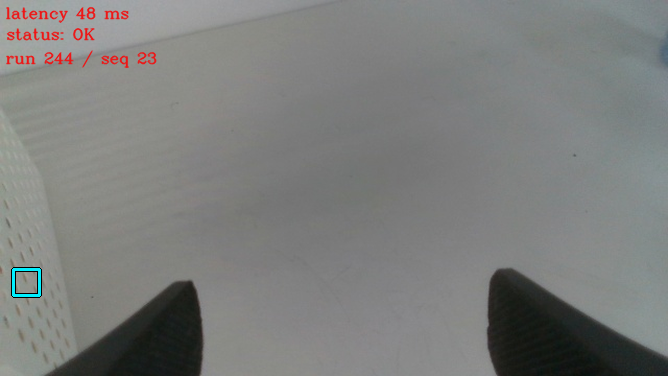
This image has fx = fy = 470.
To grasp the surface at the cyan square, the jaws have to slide left.
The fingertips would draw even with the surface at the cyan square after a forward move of 144 mm.
